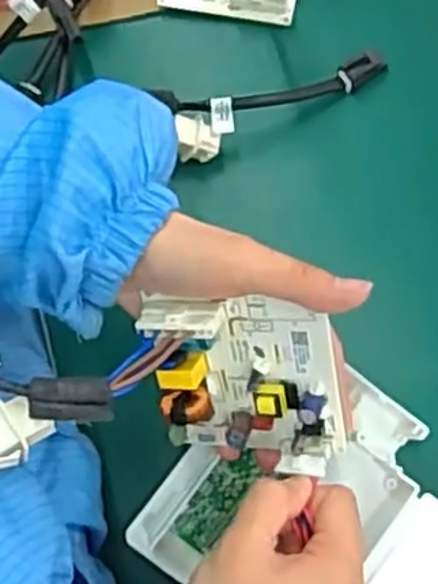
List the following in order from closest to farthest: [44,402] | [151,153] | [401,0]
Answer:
[44,402] < [151,153] < [401,0]

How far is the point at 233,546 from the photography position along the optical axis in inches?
14.21

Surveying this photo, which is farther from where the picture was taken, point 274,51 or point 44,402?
point 274,51

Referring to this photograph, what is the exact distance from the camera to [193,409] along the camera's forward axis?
399 mm

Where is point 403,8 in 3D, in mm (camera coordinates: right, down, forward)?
(116, -176, 561)

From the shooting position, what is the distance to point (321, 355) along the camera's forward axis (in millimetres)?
387

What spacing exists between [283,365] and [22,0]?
0.292m

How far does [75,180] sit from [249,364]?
113 millimetres

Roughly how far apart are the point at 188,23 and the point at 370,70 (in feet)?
0.400

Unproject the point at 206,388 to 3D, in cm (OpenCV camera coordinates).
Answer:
(-0.6, 4.4, 40.7)

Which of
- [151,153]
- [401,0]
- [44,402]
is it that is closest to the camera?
[44,402]

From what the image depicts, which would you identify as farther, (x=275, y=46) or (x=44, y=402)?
(x=275, y=46)

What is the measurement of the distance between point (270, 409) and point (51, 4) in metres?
0.299

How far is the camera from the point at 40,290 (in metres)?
0.383

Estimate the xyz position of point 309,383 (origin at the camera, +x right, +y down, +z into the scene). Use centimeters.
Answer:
(4.0, 4.1, 39.2)

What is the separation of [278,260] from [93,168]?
0.269 feet

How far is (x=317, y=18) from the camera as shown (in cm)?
56.9

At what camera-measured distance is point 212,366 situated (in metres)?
0.407

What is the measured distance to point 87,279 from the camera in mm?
381

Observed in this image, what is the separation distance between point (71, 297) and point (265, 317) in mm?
82

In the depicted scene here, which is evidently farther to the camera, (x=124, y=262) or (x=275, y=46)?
(x=275, y=46)

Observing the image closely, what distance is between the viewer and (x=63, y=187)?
1.157 feet

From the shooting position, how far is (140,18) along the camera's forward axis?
0.578 metres
